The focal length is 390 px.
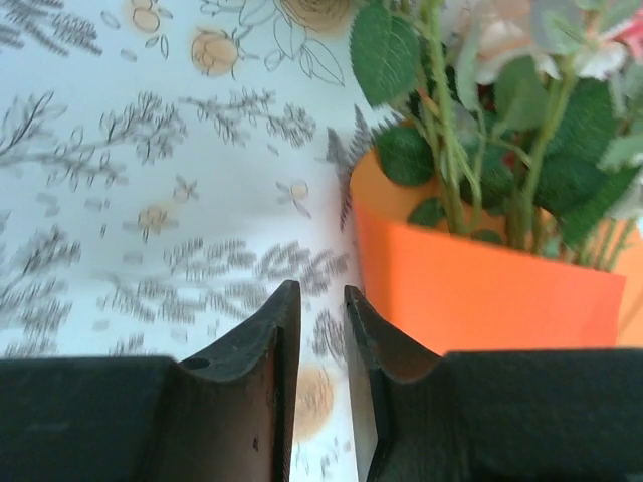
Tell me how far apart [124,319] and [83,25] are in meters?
0.11

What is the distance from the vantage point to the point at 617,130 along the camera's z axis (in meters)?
0.22

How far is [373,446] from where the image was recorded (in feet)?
0.25

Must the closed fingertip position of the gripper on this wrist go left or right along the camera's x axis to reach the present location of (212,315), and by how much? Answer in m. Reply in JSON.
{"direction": "left", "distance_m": 0.046}

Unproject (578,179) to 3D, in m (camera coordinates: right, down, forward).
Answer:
(0.131, -0.031, 0.195)

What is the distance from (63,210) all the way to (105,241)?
0.68 inches

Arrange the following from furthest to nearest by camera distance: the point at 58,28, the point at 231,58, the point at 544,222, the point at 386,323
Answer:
the point at 544,222 > the point at 231,58 > the point at 58,28 > the point at 386,323

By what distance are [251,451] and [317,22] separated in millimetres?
174

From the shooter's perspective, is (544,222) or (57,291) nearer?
(57,291)

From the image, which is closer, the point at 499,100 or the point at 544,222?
the point at 499,100

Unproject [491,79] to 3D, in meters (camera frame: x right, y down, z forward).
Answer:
(0.083, -0.077, 0.186)

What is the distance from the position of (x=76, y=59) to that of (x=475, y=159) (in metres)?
0.17

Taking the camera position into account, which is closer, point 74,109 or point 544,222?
point 74,109

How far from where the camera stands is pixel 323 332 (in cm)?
19.5

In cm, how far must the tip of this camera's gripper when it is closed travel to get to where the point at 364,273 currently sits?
4.7

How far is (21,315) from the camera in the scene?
0.438 feet

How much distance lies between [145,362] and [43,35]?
144 mm

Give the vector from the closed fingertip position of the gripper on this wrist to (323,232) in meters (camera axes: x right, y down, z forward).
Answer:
(0.001, -0.023, 0.040)

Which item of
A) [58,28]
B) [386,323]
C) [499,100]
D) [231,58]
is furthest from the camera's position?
[499,100]

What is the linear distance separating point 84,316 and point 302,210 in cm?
9.8

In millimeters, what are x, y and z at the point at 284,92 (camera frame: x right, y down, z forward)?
(-14, -65, 172)

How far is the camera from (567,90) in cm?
17.5

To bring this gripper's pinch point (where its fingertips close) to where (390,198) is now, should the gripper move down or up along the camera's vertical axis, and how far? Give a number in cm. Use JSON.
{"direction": "up", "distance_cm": 4.1}

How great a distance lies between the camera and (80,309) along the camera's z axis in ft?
0.47

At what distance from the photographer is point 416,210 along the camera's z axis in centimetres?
21.1

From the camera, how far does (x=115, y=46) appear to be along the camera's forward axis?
0.14 metres

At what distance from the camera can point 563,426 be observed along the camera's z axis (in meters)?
0.03
